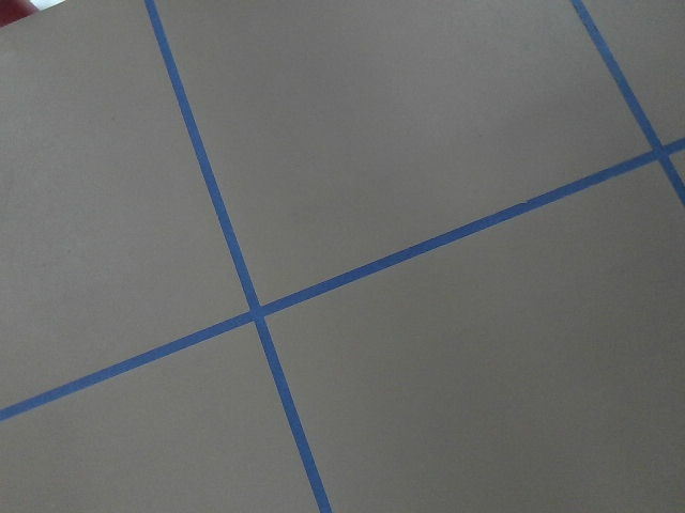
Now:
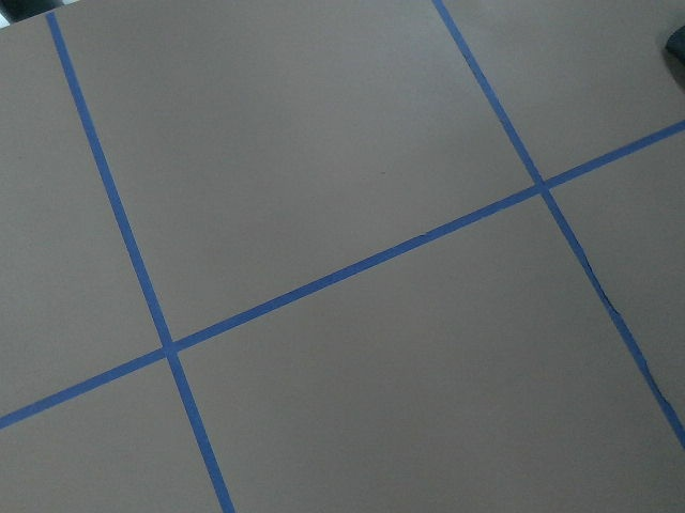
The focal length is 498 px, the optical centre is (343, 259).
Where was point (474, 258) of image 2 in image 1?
[581, 229]
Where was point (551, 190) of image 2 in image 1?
[671, 157]
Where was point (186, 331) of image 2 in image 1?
[274, 296]
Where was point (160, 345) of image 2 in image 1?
[247, 309]
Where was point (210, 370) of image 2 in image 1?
[297, 336]
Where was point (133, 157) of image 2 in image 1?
[221, 116]
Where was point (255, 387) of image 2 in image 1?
[343, 355]
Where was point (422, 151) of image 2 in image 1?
[525, 112]
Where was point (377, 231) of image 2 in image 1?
[474, 197]
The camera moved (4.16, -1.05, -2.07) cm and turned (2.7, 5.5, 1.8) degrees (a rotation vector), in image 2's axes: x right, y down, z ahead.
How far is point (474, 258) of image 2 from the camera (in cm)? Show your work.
Same point in image 1: (581, 229)
Lens distortion: small
Corrected for the turn = (581, 229) rotated by (-2.7, -5.5, -1.8) degrees = (524, 247)
Shift in x = 524 - 474 = 50 px
Pixels from centre = 524 - 343 = 181 px
Depth = (focal length * move right - pixels from centre * move ahead) / shift = (498 * 4.16 - 181 * (-2.07)) / 50 = (2071.68 - (-374.67)) / 50 = 2446.35 / 50 = 48.9 cm
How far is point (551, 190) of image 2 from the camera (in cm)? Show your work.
Same point in image 1: (671, 157)
Lens distortion: small
Corrected for the turn = (671, 157) rotated by (-2.7, -5.5, -1.8) degrees = (601, 177)
Shift in x = 601 - 551 = 50 px
Pixels from centre = 601 - 343 = 258 px
Depth = (focal length * move right - pixels from centre * move ahead) / shift = (498 * 4.16 - 258 * (-2.07)) / 50 = (2071.68 - (-534.06)) / 50 = 2605.74 / 50 = 52.1 cm
